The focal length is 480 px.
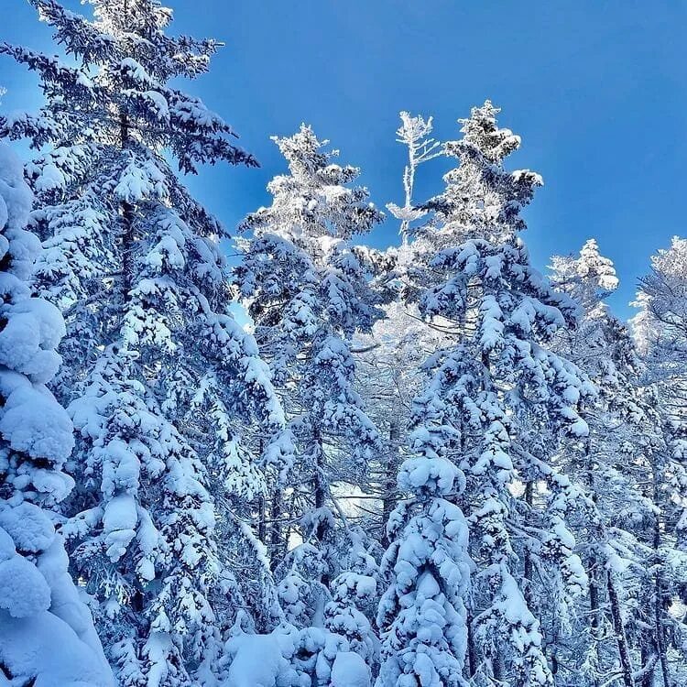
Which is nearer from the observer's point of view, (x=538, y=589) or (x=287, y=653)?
(x=287, y=653)

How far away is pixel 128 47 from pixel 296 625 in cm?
1199

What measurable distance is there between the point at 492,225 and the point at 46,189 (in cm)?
1010

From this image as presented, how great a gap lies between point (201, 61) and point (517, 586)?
12.8 meters

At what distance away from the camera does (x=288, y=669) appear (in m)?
7.30

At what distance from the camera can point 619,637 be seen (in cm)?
1393

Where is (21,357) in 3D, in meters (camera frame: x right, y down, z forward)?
(-2.18, 0.10, 3.23)

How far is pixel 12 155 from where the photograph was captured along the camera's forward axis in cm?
344

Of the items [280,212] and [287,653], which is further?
[280,212]

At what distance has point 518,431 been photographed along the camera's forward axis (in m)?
11.3

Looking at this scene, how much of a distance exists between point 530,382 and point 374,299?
569 cm

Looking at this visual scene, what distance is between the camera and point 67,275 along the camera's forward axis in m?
7.19

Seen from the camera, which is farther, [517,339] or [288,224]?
[288,224]

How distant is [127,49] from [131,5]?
0.93 metres

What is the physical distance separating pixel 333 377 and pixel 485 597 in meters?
7.18

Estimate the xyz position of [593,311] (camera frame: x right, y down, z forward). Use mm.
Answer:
(10057, -1273, 19266)

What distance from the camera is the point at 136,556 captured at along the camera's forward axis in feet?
21.5

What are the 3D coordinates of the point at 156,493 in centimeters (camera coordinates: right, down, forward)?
(-298, 238, 760)

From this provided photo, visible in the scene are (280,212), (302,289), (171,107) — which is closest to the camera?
(171,107)

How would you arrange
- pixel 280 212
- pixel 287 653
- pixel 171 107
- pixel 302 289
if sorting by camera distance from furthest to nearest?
1. pixel 280 212
2. pixel 302 289
3. pixel 171 107
4. pixel 287 653

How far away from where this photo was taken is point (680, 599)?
56.6 feet

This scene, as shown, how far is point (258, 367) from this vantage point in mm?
8859

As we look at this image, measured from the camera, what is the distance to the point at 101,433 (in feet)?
22.0
